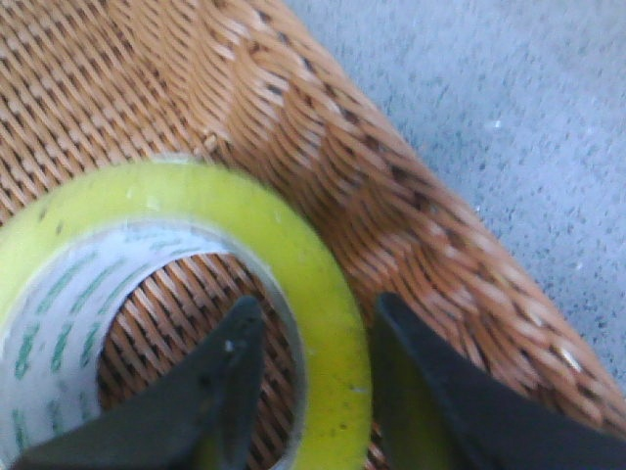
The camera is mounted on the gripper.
(1) Compute the depth of point (171, 292) in camera coordinates.
Solution: ~7.2 in
(2) Estimate depth: point (14, 186).
Solution: ~7.6 in
(3) From where this photo was taken, how far away is point (448, 402)?
Solution: ~2.6 in
(4) how far is it point (394, 200) to point (135, 38)
Solution: ~5.6 in
(5) Depth to point (201, 375), please.
Solution: ~3.0 in
(6) Which is farther away in this picture, point (394, 200) or point (135, 38)?
Solution: point (135, 38)
